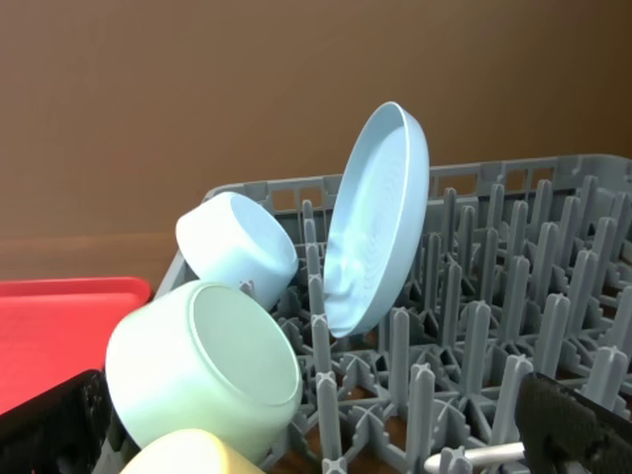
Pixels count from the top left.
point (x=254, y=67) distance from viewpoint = 0.553 m
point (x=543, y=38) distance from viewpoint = 0.529 m
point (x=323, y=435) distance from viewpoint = 0.245 m
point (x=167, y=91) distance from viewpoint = 0.568 m
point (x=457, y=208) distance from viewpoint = 0.518 m
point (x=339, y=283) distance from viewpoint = 0.407 m
